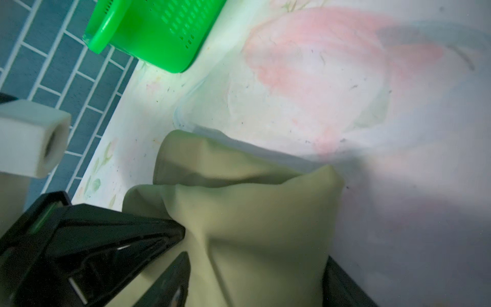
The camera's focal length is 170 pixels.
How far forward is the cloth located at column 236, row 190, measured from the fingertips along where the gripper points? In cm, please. 3 cm
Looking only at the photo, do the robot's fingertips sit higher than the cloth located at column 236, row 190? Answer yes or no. No
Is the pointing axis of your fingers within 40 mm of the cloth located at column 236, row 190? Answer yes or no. Yes
